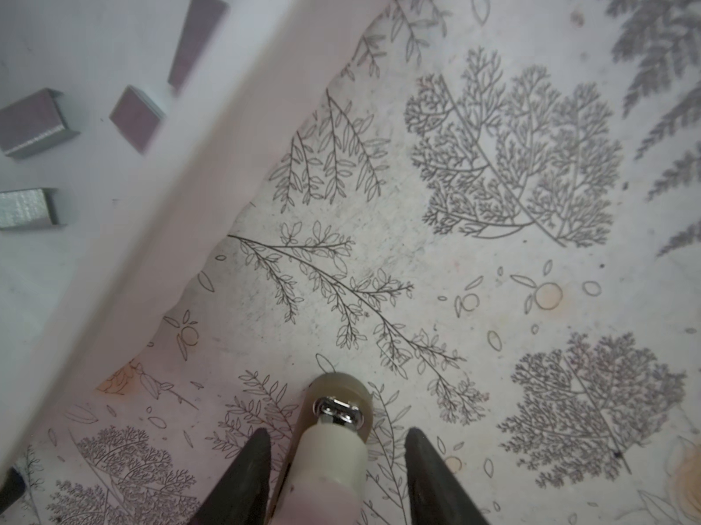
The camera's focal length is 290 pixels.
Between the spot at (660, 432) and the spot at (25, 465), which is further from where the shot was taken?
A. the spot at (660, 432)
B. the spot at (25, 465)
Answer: B.
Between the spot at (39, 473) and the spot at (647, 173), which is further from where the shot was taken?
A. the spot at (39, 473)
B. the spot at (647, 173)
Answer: A.
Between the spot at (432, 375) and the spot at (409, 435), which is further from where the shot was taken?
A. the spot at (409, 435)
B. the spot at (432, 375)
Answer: B.
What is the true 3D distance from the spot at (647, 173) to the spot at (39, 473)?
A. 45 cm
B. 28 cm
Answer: B.
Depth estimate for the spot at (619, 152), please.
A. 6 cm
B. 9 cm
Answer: B.
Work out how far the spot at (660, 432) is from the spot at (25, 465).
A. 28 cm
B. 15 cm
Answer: A.
